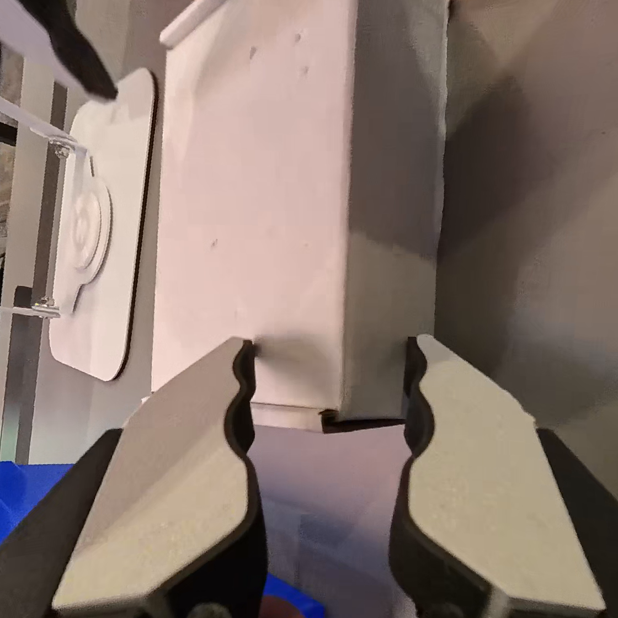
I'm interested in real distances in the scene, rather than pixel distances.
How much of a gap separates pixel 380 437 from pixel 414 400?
2.83 inches

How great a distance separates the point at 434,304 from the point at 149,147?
260 mm

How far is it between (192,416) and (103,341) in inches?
11.42

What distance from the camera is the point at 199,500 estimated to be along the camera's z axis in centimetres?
7.2

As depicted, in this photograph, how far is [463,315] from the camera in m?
0.150

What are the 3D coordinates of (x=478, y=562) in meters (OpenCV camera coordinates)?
(0.025, 0.037, 0.059)

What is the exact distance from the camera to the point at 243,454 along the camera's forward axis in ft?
0.333

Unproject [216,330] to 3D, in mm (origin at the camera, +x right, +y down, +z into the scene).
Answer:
(-32, 9, 158)

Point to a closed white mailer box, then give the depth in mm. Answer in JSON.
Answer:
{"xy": [259, 191], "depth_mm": 152}

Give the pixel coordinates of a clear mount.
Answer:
[104, 220]

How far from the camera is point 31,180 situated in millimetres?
547

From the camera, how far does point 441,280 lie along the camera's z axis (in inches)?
6.22

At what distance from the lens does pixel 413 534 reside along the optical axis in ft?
0.210

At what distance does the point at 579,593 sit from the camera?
0.054 metres

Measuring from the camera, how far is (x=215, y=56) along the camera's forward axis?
18.2 cm

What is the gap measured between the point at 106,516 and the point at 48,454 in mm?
427

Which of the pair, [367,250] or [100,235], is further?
[100,235]
